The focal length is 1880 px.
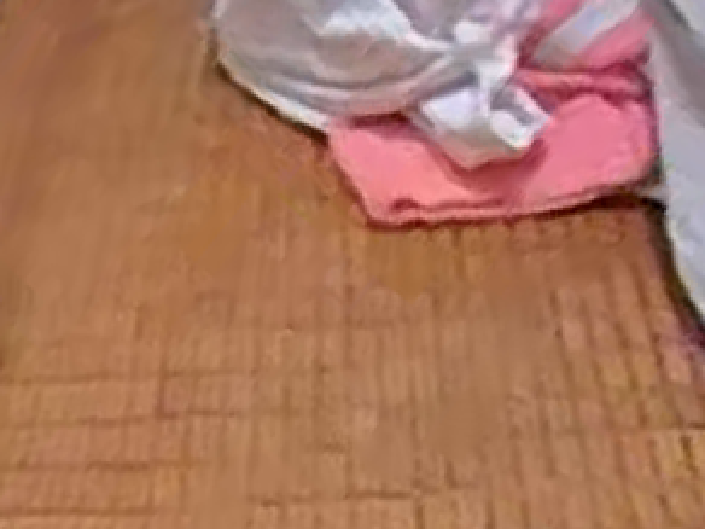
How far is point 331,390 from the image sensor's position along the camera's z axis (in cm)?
85.9

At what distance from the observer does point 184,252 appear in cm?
97.4

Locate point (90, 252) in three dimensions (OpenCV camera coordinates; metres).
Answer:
(-0.134, -0.006, 0.962)

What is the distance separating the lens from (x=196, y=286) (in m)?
0.934

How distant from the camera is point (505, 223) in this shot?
96.3 cm

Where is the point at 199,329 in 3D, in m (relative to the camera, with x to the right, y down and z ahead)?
(-0.073, 0.031, 0.899)

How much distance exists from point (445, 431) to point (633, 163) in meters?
0.237

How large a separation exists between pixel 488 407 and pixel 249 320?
13.6cm

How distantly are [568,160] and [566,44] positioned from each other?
63 millimetres

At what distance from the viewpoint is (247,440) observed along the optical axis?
0.833m

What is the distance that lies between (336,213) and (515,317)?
0.445 ft

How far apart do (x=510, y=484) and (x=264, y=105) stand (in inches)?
15.60

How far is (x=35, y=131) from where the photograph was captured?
1156 mm

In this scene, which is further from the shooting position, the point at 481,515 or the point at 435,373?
the point at 435,373

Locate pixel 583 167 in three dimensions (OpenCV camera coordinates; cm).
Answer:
(12.3, -5.2, 101.0)

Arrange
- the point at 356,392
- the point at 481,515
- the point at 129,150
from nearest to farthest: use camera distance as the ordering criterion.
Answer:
1. the point at 481,515
2. the point at 356,392
3. the point at 129,150

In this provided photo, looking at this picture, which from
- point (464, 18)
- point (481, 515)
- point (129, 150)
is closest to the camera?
point (481, 515)

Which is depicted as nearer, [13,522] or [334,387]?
[13,522]

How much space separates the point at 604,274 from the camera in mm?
917

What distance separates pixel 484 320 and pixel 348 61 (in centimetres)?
21.9

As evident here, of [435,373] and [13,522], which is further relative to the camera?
[435,373]

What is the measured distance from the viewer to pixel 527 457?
0.800 m

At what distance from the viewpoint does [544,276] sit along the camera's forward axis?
3.041ft
